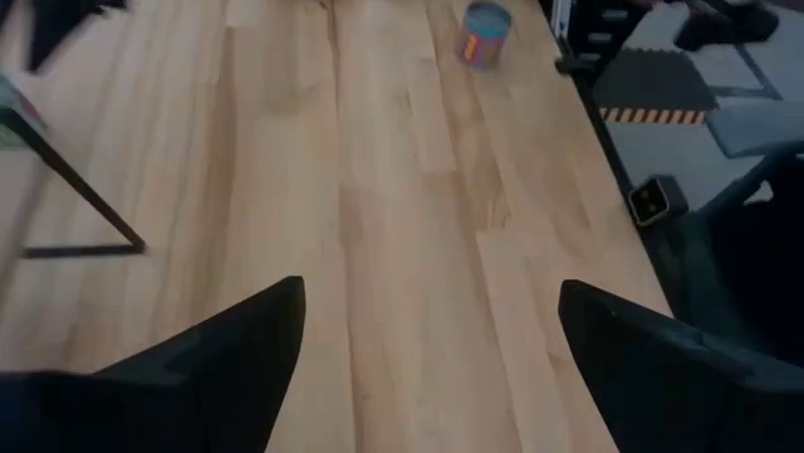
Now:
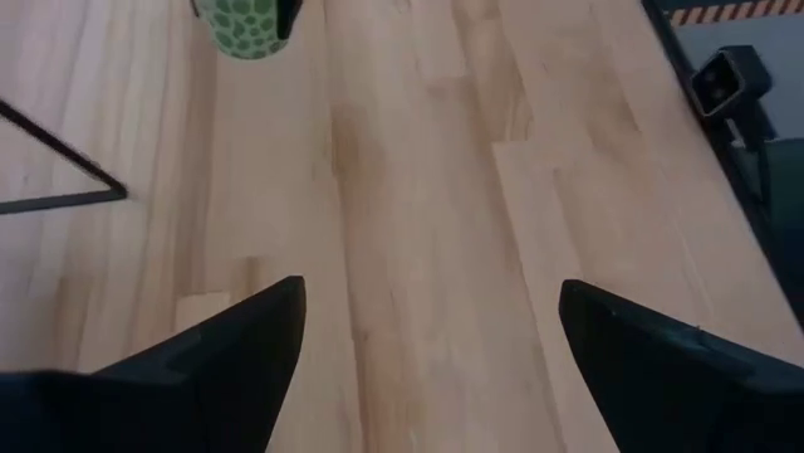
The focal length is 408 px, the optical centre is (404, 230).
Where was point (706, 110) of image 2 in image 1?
[641, 219]
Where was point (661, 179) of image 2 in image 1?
[608, 272]
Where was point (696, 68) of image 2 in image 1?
[634, 185]
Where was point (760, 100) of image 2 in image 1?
[680, 217]
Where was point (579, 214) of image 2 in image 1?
[545, 298]
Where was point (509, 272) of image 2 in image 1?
[488, 345]
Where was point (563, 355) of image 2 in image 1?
[531, 420]
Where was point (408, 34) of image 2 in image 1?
[408, 129]
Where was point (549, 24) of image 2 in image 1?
[523, 134]
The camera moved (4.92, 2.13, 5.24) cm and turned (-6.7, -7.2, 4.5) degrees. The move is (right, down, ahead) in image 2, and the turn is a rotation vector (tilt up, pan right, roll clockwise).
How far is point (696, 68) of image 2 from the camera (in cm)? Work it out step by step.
Same point in image 1: (634, 185)
Lens distortion: small
Corrected for the turn = (634, 185) rotated by (6.7, 7.2, -4.5) degrees = (707, 107)
Shift in y = 107 - 68 = 39 px
Pixels from centre = 107 - 230 = -123 px
Depth = (focal length × move down - pixels from centre × move ahead) / shift = (408 × 2.13 - (-123) × 5.24) / 39 = (869.04 - (-644.52)) / 39 = 1513.56 / 39 = 38.8 cm
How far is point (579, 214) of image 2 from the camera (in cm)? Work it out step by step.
Same point in image 1: (545, 298)
Lens distortion: small
Corrected for the turn = (545, 298) rotated by (6.7, 7.2, -4.5) degrees = (607, 238)
Shift in x = 607 - 579 = 28 px
Pixels from centre = 607 - 404 = 203 px
Depth = (focal length × move right - pixels from centre × move ahead) / shift = (408 × 4.92 - 203 × 5.24) / 28 = (2007.36 - 1063.72) / 28 = 943.64 / 28 = 33.7 cm
